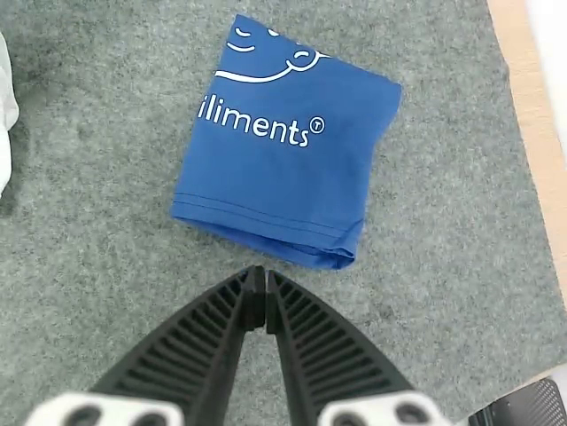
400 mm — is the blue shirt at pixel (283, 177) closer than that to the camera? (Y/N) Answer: Y.
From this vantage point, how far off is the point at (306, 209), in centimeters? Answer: 28.3 cm.
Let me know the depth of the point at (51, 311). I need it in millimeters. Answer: 262 mm.
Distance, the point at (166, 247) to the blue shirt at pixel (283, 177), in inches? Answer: 3.8 in.
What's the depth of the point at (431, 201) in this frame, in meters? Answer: 0.346 m.
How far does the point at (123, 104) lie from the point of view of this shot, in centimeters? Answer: 28.4 cm.
